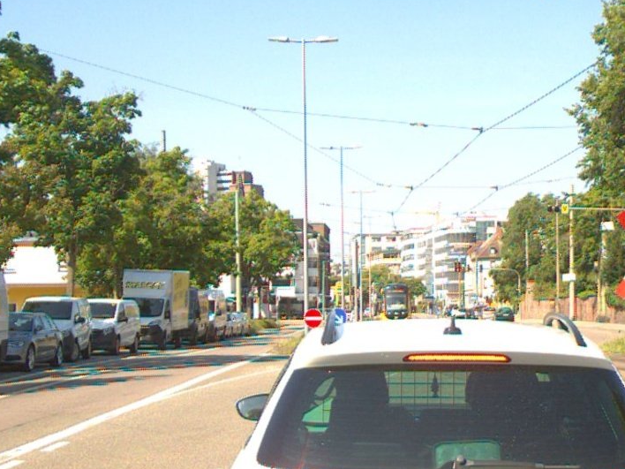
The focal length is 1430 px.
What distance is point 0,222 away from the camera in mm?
46948

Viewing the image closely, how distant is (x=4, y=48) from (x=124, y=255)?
2990cm

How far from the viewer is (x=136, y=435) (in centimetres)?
1712

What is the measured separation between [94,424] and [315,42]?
31.8 metres

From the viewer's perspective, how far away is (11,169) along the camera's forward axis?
4740 cm

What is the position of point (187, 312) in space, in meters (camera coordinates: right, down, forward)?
(-5.46, 3.29, 63.28)

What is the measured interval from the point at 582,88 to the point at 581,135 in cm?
207

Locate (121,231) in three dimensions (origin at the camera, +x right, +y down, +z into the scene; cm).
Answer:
(-873, -10, 6651)

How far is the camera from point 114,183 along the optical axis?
5637 cm

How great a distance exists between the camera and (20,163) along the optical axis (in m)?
47.0

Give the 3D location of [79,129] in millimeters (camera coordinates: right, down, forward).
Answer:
(-9002, -3843, 56381)

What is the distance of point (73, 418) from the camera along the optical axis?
2020 cm

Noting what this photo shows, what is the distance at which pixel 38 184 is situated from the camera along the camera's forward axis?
1859 inches

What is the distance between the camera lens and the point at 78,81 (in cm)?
5688

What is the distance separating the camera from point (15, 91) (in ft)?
110
